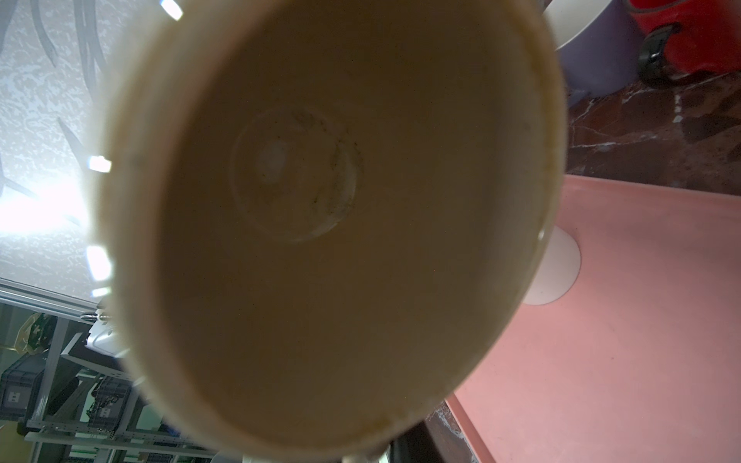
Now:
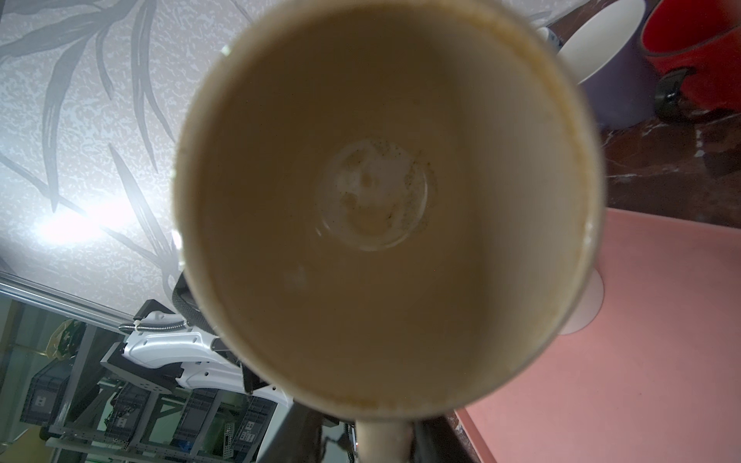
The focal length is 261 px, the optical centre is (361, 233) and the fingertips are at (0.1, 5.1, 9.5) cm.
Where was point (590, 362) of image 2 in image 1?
[565, 331]
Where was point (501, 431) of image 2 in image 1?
[481, 401]
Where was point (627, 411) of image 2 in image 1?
[599, 376]
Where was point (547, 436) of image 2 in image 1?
[524, 403]
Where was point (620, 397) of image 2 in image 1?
[593, 363]
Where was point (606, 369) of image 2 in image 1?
[580, 336]
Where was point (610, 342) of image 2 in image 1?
[585, 310]
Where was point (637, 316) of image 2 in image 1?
[611, 284]
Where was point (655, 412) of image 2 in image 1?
[625, 375]
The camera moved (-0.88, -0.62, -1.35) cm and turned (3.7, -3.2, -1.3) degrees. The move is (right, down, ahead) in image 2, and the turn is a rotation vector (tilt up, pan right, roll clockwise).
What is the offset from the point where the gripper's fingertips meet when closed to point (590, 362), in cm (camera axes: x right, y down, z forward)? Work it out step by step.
In image 1: (565, 331)
Lens distortion: small
Without the rotation = (565, 331) rotated by (-3.7, 3.2, 1.3) degrees = (593, 361)
Shift in x = 593 - 590 = 3 px, too small to triangulate
Depth ≈ 22.9 cm
Right of the camera ≈ 20.2 cm
Down from the camera ≈ 10.7 cm
Offset = (right, down, depth) - fingertips = (20.2, 10.7, 22.9) - (0.1, 5.1, 9.5) = (20.1, 5.6, 13.4) cm
Between the fingers? no
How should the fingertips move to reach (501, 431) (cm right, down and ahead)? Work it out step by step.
In image 1: (481, 401)
Lens distortion: small
Without the rotation = (481, 401) rotated by (-3.7, 3.2, 1.3) degrees = (501, 434)
Shift in y = 434 - 431 = 3 px, too small to triangulate
Depth ≈ 27.1 cm
Right of the camera ≈ 14.6 cm
Down from the camera ≈ 19.3 cm
Offset = (right, down, depth) - fingertips = (14.6, 19.3, 27.1) - (0.1, 5.1, 9.5) = (14.5, 14.2, 17.6) cm
Between the fingers? no
